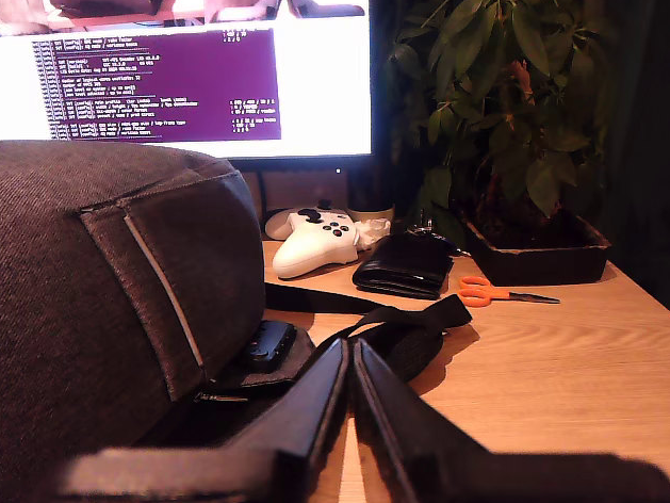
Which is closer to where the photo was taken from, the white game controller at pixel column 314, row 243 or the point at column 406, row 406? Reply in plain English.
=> The point at column 406, row 406 is closer to the camera.
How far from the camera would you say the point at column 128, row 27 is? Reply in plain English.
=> Roughly 20.4 inches from the viewpoint.
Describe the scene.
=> A wooden desk holds a dark fabric bag with black straps on the left, and a white game controller, a black wallet and scissors further back. A lit monitor showing a purple window of text stands behind them, next to a leafy potted plant. Dark gripper jaws reach in from the bottom.
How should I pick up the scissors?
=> By the handles, with blades closed.
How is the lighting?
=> It's dim and warm, with the screen very bright and the right-hand background dark.
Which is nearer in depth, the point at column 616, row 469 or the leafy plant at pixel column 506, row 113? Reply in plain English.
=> The closer one is the point at column 616, row 469.
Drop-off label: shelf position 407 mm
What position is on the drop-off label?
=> The label gives a shelf position of 407 mm.
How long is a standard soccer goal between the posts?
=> About 7.32 metres.
